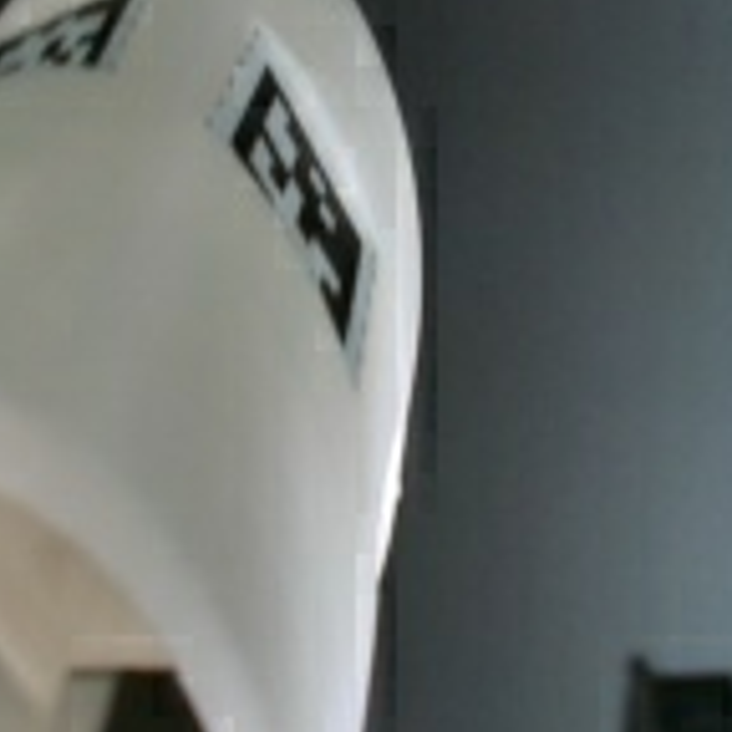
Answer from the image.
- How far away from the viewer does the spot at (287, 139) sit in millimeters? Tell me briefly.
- About 107 mm.
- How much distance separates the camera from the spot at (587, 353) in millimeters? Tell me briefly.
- Roughly 163 mm from the viewpoint.
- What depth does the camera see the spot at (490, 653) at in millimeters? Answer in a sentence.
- The camera is 178 mm from the spot at (490, 653).
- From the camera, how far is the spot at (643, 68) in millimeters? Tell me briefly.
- Around 152 mm.
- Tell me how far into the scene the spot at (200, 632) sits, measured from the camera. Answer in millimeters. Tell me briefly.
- About 69 mm from the camera.
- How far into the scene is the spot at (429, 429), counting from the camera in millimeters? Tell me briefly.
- About 167 mm.
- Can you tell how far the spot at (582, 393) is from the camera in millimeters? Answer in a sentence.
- It's roughly 165 mm from the lens.
